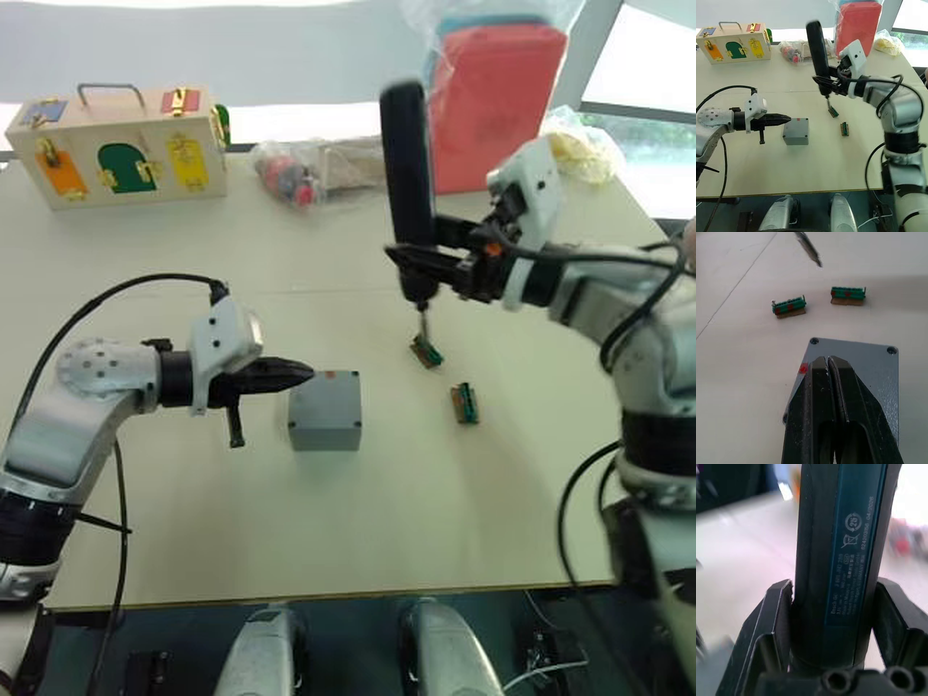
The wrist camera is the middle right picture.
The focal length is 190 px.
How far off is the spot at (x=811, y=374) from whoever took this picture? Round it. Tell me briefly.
Looks like 7 cm.

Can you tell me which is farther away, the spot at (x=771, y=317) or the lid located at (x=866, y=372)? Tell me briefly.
The spot at (x=771, y=317) lies farther out.

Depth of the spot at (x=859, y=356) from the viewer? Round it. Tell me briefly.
Roughly 15 cm.

